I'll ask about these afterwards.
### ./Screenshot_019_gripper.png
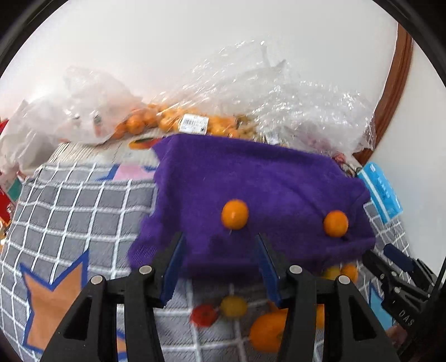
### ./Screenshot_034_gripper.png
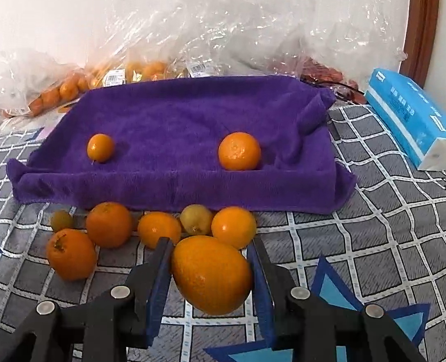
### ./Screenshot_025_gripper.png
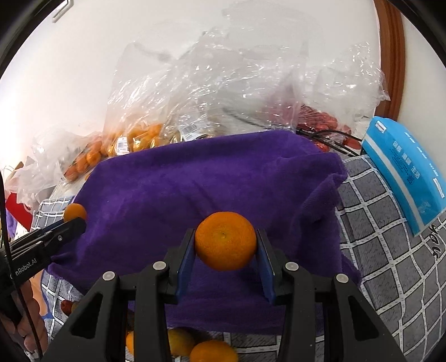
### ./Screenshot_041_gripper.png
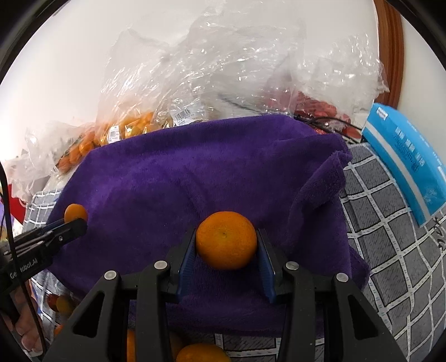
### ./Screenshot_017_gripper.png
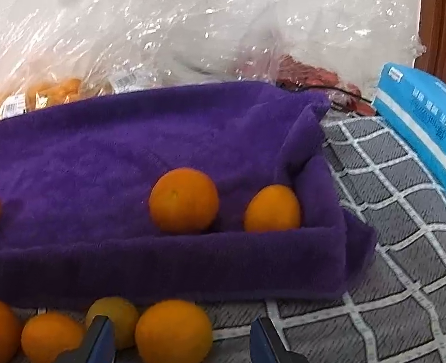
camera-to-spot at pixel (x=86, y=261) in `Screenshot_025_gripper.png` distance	6.1 inches
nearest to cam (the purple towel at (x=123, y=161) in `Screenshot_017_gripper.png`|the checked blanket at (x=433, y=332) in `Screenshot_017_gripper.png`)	the checked blanket
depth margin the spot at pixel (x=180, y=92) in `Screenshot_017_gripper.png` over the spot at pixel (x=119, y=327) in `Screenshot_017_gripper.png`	7.1 inches
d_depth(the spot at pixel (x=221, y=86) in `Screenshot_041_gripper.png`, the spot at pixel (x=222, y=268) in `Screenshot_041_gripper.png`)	3.9 inches
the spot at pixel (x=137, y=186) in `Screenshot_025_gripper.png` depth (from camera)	9.4 inches
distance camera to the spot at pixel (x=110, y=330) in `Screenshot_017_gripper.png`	3.7 inches
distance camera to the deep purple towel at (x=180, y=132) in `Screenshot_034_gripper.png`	12.1 inches
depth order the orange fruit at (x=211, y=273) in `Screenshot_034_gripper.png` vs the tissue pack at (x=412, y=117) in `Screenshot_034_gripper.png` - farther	the tissue pack
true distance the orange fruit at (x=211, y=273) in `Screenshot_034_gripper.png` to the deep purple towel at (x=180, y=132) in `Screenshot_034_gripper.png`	9.5 inches
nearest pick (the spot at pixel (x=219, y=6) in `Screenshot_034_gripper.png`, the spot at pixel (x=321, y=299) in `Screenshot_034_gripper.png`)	the spot at pixel (x=321, y=299) in `Screenshot_034_gripper.png`
